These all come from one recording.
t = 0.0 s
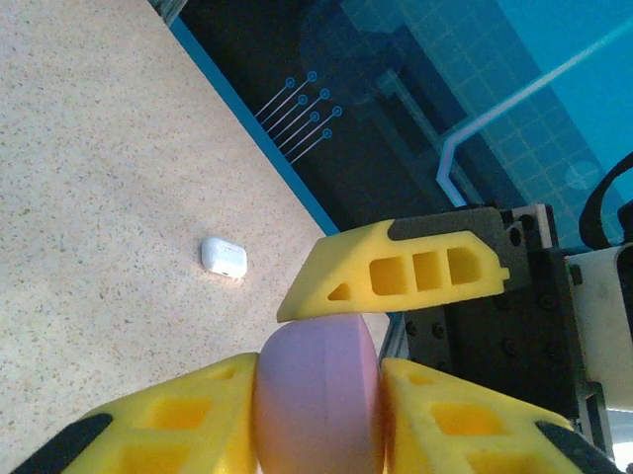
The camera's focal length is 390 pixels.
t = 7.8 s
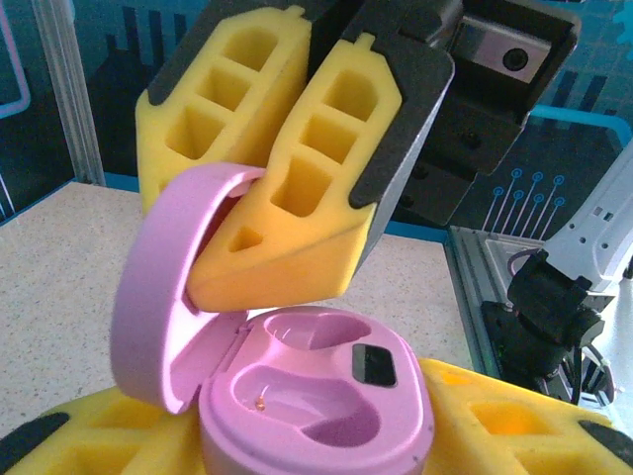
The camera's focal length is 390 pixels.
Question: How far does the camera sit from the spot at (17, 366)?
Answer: 15.6 inches

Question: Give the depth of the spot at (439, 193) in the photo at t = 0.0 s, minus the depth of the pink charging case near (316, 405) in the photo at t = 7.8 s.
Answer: 23.3 inches

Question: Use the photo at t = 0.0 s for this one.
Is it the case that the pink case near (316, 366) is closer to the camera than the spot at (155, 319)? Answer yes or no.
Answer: yes

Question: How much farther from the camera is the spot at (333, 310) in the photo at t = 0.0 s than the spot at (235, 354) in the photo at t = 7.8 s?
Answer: 1.1 inches

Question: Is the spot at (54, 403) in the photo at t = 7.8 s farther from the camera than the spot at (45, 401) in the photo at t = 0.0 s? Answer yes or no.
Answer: yes

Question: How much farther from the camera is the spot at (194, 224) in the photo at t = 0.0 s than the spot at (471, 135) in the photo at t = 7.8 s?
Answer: 14.1 inches

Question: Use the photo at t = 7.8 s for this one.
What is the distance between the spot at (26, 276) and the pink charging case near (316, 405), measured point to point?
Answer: 22.9 inches

